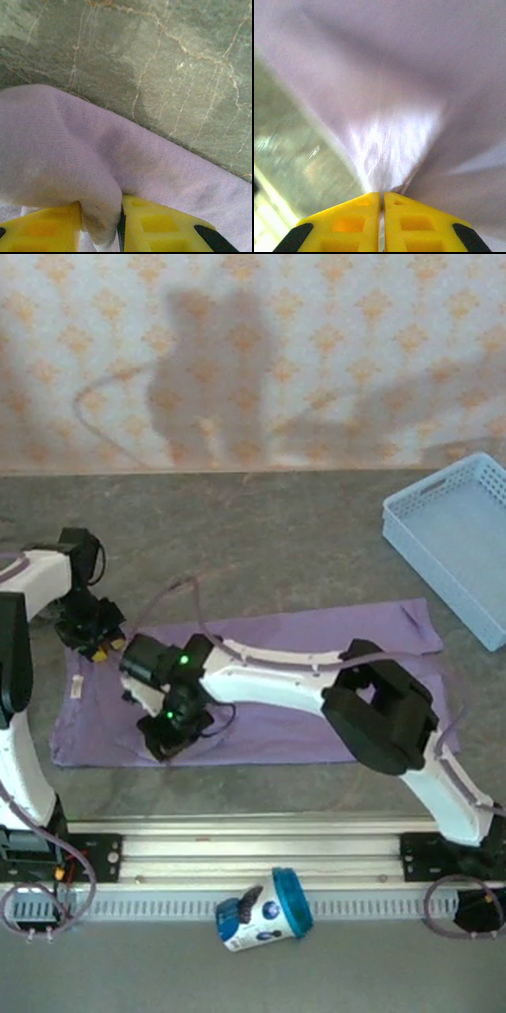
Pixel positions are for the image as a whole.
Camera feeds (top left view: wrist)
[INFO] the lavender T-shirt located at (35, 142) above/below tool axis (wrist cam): Up: 40 mm.
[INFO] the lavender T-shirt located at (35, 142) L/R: Left.
